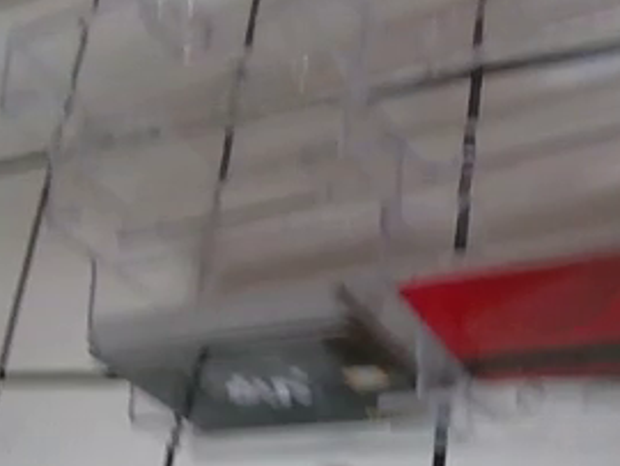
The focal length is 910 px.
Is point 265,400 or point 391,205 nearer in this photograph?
point 265,400

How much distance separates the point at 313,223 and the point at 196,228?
52mm

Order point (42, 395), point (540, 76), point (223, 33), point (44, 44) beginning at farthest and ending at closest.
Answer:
point (44, 44) > point (223, 33) > point (42, 395) > point (540, 76)

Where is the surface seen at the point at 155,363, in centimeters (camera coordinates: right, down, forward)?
(-4.3, 3.7, 25.6)

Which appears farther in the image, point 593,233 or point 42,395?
point 42,395

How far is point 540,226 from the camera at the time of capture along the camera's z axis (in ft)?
0.849

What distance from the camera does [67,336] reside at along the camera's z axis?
13.90 inches

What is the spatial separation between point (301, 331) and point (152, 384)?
0.210ft

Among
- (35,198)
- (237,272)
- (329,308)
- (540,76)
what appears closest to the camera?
(329,308)

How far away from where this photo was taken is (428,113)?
298mm

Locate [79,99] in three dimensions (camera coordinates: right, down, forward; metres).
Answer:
(-0.101, -0.058, 0.409)

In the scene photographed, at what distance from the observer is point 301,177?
0.318 metres

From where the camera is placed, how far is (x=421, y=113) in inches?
11.79

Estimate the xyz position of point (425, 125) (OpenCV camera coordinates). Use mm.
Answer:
(38, -35, 297)

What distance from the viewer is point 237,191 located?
1.091 ft

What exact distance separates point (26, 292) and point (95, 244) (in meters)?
0.039

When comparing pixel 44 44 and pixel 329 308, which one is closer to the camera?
pixel 329 308

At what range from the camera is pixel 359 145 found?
30.9 centimetres

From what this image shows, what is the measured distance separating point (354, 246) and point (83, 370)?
4.71 inches

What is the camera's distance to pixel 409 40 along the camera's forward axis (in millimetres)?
315

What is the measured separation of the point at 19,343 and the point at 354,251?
0.514 ft

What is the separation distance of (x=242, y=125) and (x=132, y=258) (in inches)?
2.60

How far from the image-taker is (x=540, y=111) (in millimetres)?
274
